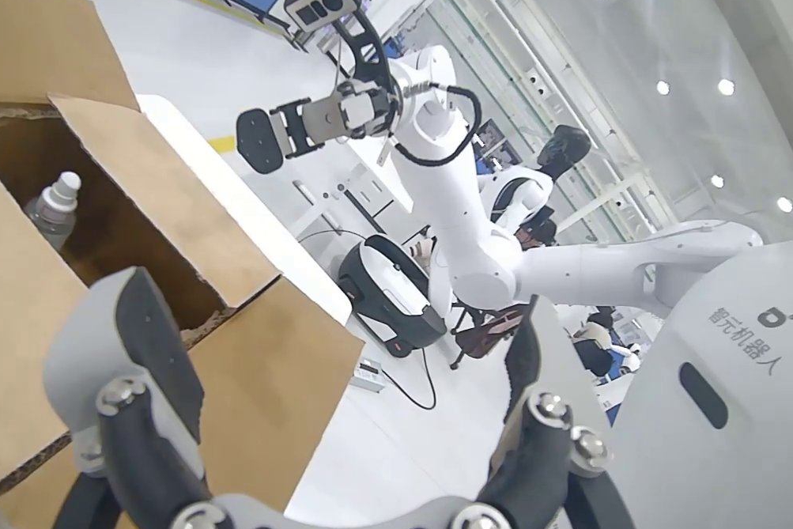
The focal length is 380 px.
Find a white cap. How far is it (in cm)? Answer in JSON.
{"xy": [55, 204], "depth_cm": 30.5}
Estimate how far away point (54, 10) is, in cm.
32.6
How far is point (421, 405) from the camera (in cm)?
216.7
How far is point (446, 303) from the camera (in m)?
2.207
